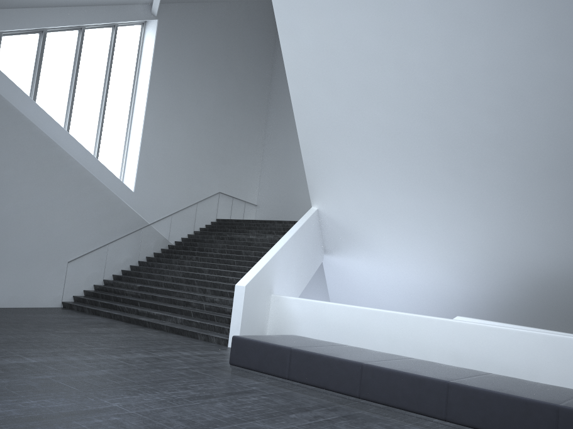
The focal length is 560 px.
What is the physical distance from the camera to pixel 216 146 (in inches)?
886

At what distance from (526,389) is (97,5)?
49.7 ft

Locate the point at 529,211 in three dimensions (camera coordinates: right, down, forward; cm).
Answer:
(499, -6, 1137)

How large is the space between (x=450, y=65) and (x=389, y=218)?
5428 millimetres

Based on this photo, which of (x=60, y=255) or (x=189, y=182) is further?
(x=189, y=182)

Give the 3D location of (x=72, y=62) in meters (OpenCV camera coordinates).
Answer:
(-6.20, -4.41, 16.30)

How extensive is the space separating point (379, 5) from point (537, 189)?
467 centimetres

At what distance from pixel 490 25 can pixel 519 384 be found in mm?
5809

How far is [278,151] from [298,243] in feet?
36.6

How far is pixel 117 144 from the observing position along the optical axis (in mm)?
18200

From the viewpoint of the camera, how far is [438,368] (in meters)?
7.24

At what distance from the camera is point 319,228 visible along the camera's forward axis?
17510 millimetres

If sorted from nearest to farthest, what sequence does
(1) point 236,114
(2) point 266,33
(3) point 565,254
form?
(3) point 565,254 → (1) point 236,114 → (2) point 266,33

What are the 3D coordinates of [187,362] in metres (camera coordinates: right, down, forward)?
(-1.59, 2.37, 8.91)

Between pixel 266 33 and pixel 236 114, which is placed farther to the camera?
pixel 266 33

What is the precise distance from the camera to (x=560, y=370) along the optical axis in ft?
29.2

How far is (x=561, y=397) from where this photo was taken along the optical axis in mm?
5946

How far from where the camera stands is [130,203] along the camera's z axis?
1798cm

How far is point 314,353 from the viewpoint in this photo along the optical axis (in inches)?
293

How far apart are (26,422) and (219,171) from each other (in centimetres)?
1823

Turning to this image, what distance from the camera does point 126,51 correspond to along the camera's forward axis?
60.2 feet

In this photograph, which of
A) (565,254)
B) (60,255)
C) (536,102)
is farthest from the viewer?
(60,255)

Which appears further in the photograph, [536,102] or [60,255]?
[60,255]
